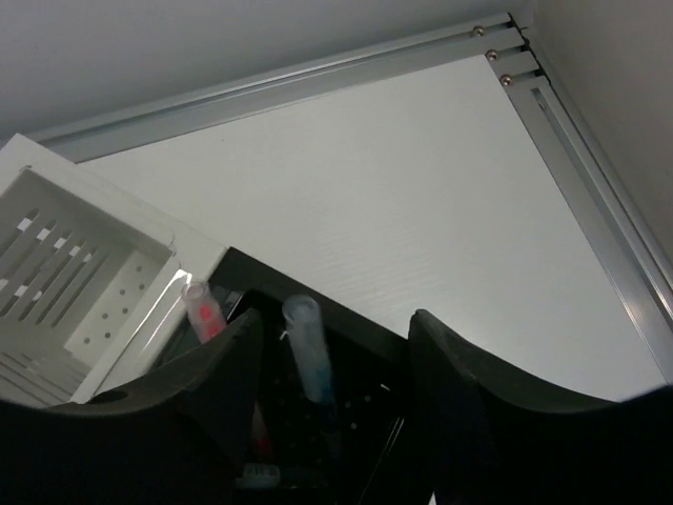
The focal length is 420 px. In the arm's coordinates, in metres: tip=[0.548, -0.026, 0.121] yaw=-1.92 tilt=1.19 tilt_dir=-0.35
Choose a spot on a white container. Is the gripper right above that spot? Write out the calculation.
White container: pixel (97, 265)
Where the gripper would land: (336, 321)
Error right in the picture ≈ -0.139 m
Error up in the picture ≈ 0.048 m
Picture right, in the arm's axes = (cos(yaw), sin(yaw)) = (cos(-1.92), sin(-1.92)) = (-0.342, -0.940)
Picture up, in the arm's axes = (-sin(yaw), cos(yaw)) = (0.940, -0.342)
Move = error right · picture right + error up · picture up = -0.139 · (-0.342, -0.940) + 0.048 · (0.940, -0.342) = (0.093, 0.114) m
New position = tip + move = (0.548, -0.026) + (0.093, 0.114) = (0.641, 0.088) m
Length of the move = √(0.093² + 0.114²) = 0.147 m
Lined up (within 0.02 m)? 0.147 ≥ 0.02, so no
